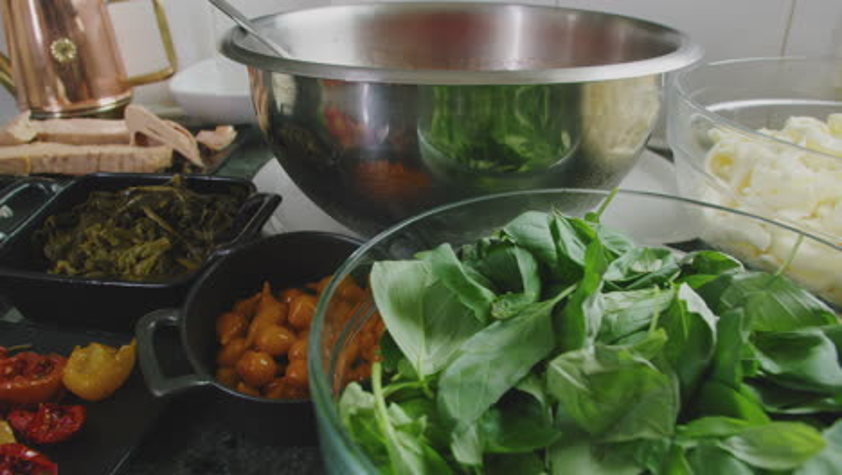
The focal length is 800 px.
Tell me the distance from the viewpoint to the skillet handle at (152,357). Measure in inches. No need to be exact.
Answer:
The skillet handle at (152,357) sits about 17in away.
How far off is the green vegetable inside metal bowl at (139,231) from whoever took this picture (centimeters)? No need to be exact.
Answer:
The green vegetable inside metal bowl at (139,231) sits about 62cm away.
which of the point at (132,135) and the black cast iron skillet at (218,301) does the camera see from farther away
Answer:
That would be the point at (132,135).
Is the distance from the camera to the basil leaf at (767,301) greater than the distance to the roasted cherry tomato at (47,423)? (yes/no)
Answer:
no
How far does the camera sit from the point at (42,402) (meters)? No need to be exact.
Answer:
The depth is 0.48m.
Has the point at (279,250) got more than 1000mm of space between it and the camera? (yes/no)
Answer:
no
